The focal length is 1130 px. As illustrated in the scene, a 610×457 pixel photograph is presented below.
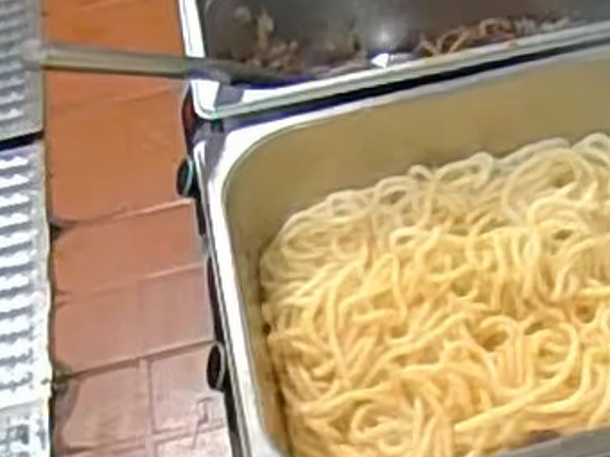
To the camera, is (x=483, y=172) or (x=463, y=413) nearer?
(x=463, y=413)

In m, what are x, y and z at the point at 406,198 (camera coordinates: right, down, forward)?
(0.064, -0.019, 0.713)

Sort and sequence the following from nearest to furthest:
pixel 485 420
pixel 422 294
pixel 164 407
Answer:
pixel 485 420
pixel 422 294
pixel 164 407

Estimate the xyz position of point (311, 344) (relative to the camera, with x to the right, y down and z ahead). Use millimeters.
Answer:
(4, 67, 652)

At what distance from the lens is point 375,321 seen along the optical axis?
652 mm

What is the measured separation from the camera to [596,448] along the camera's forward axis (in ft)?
1.73

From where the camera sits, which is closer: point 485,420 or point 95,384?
point 485,420

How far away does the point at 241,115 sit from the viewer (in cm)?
70.7

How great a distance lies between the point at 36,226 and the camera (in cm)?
220.2

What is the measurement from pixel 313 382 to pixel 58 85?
1.82m

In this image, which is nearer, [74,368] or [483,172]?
[483,172]

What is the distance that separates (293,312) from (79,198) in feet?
5.32

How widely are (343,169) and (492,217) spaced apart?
0.331 ft

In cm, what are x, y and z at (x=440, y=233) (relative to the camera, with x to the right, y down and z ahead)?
(8.2, 0.3, 68.2)

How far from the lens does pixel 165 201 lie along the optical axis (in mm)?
2117

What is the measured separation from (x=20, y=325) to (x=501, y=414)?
157.5 centimetres

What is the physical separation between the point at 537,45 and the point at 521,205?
0.11 m

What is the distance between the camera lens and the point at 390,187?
722 millimetres

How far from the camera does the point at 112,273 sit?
2051mm

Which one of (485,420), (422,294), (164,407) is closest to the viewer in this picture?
(485,420)

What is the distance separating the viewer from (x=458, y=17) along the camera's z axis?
2.917ft

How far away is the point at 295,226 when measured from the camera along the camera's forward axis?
0.72 metres
